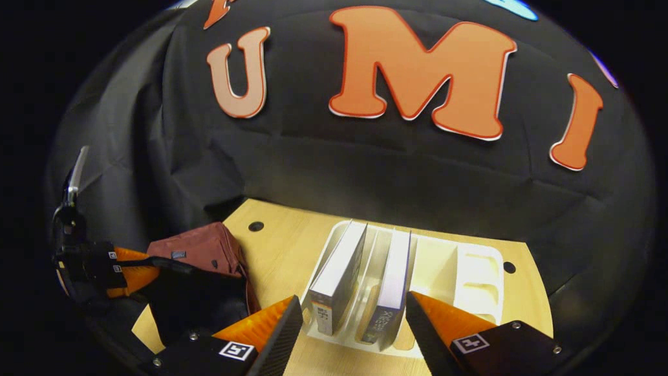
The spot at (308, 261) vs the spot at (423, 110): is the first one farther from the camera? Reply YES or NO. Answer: YES.
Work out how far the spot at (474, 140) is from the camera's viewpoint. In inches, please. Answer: 13.9 in.
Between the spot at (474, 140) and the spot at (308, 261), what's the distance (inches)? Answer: 21.0 in.
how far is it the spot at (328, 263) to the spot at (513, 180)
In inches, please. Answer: 18.6 in.
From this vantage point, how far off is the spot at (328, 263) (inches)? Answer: 10.2 in.
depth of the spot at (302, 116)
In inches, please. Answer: 18.7 in.
